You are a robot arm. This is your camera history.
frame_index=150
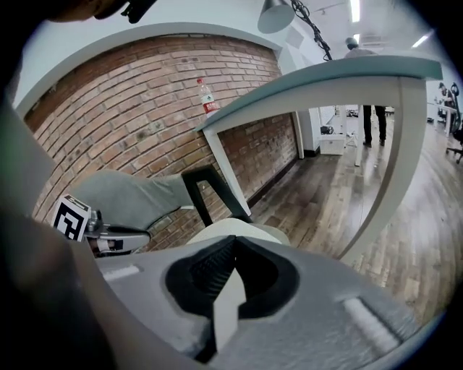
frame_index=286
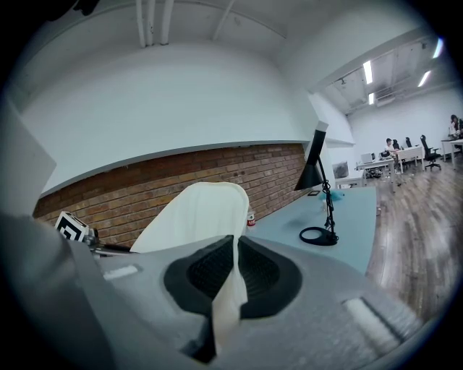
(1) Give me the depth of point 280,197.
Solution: Approximately 1.079 metres
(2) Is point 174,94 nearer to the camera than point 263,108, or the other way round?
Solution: Point 174,94
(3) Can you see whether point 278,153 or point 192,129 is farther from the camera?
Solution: Point 278,153
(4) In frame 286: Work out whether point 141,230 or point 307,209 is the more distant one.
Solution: Point 307,209
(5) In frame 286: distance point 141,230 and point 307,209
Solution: Approximately 1.275 metres
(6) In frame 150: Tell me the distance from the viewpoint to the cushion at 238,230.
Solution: Approximately 0.279 metres
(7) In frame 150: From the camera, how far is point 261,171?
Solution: Approximately 0.960 metres
